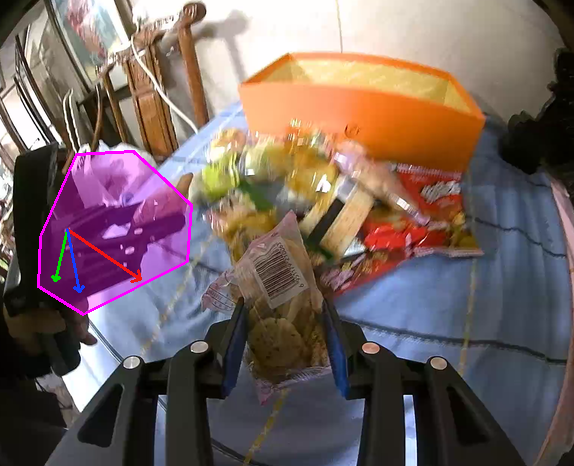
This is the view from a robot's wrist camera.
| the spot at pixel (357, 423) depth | 0.141 meters |
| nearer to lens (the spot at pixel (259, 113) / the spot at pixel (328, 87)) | The spot at pixel (328, 87) |
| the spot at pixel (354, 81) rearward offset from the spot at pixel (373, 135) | 0.117 meters |
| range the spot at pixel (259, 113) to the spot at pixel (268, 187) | 0.115 meters |
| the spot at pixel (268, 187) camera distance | 0.303 meters |
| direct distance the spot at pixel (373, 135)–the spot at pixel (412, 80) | 0.224 meters |
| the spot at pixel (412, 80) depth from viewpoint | 0.329 meters |
